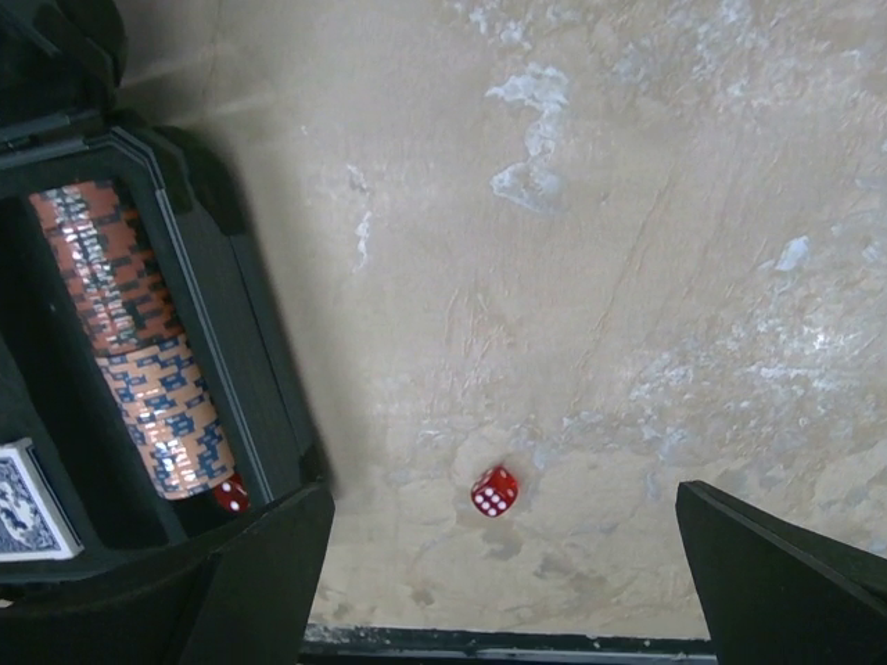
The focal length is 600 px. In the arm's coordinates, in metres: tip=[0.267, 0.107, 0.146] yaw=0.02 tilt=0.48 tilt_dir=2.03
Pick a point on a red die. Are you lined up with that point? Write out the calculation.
Red die: pixel (496, 485)
Going straight down, the gripper lands at: (570, 328)
Offset right in the picture ≈ -0.034 m
Offset up in the picture ≈ -0.079 m
Picture right, in the arm's axes = (cos(yaw), sin(yaw)) = (cos(0.02), sin(0.02)) = (1.000, 0.020)
Picture up, in the arm's axes = (-sin(yaw), cos(yaw)) = (-0.020, 1.000)
Move = offset right · picture right + offset up · picture up = -0.034 · (1.000, 0.020) + (-0.079) · (-0.020, 1.000) = (-0.032, -0.080) m
New position = tip + move = (0.267, 0.107) + (-0.032, -0.080) = (0.235, 0.027) m
Length of the move = √((-0.032)² + (-0.080)²) = 0.086 m
Lined up (within 0.02 m)? 0.086 ≥ 0.02, so no
